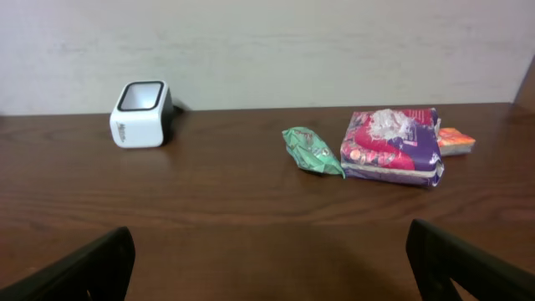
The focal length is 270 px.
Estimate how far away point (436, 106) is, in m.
0.60
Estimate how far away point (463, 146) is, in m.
0.42
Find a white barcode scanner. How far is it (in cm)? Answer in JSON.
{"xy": [144, 111], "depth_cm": 45.4}
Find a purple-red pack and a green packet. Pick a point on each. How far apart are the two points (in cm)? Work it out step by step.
Purple-red pack: pixel (389, 150), depth ≈ 35.8 cm
Green packet: pixel (311, 153), depth ≈ 39.0 cm
Difference in the image plane ≈ 9.8 cm
Depth difference = 39.0 - 35.8 = 3.2 cm
Straight-line distance = √(difference in the image plane² + depth difference²) = √(9.8² + 3.2²) = 10.3 cm
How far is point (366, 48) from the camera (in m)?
0.55
